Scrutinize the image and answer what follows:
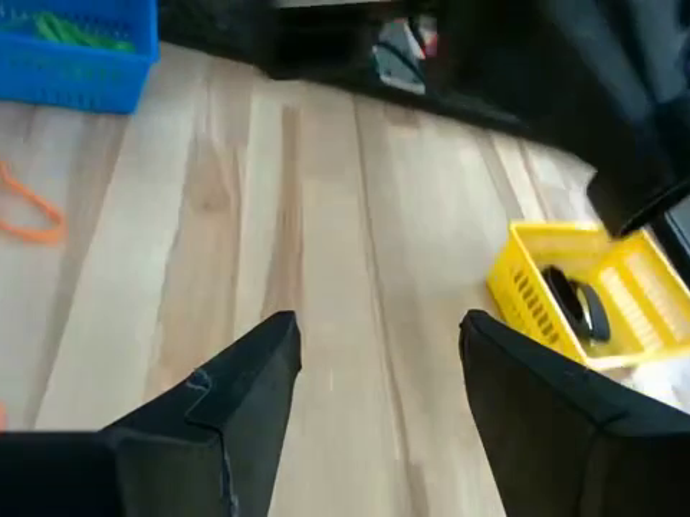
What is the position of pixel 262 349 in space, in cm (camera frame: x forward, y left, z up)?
(8.2, 1.4, -1.6)

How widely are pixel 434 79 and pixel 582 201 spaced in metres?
0.41

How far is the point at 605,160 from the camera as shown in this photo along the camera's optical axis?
13.0cm

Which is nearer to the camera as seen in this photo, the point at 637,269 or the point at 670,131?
the point at 670,131

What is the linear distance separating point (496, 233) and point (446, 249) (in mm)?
65

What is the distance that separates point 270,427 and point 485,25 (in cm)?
12.9

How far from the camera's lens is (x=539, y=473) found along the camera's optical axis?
74mm

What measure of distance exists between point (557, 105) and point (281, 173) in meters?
0.26

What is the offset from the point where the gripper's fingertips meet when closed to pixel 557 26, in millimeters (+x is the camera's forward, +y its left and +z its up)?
(15, -46, 80)

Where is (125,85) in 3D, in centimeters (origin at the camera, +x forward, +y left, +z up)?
(31.8, 15.0, 11.8)

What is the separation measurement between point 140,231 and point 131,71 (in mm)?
110

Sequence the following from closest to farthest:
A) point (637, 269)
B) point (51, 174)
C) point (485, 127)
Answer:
1. point (51, 174)
2. point (637, 269)
3. point (485, 127)

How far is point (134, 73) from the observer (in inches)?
12.22

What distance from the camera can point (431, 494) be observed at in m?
0.26

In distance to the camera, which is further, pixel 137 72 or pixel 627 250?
pixel 627 250

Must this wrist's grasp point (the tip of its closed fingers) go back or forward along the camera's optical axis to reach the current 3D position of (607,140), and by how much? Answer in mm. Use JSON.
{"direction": "forward", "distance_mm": 18}

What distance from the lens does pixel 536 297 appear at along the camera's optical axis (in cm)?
31.5

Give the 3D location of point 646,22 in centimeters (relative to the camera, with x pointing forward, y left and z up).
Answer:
(12.7, -8.3, 6.5)

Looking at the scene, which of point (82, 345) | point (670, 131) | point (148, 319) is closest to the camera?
point (670, 131)

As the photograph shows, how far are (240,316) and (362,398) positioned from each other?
0.288 ft

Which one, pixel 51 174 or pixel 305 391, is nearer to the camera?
pixel 305 391

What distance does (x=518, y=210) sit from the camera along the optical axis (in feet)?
1.47

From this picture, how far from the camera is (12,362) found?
0.736 feet

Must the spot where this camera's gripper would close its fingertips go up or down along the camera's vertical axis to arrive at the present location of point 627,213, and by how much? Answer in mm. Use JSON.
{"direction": "up", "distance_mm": 31}

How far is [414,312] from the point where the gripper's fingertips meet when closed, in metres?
0.23

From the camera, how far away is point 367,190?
1.278 ft

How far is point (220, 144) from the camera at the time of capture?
0.36m
